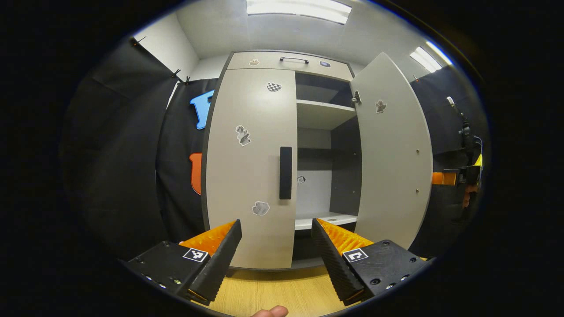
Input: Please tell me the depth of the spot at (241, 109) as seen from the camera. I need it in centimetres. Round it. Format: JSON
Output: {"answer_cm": 34}
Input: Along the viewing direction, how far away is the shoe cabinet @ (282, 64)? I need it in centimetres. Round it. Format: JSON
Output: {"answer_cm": 38}
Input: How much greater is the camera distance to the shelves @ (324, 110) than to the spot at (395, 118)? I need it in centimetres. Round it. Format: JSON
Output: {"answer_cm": 18}
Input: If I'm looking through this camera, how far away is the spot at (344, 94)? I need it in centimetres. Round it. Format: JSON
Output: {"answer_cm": 46}
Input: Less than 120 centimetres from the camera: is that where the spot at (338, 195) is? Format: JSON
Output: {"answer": true}
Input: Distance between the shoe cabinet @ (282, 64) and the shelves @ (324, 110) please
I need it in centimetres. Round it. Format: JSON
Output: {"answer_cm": 24}
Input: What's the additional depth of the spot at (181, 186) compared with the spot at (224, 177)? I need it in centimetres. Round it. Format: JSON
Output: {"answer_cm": 32}
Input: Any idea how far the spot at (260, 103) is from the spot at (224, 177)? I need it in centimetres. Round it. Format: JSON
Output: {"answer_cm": 24}
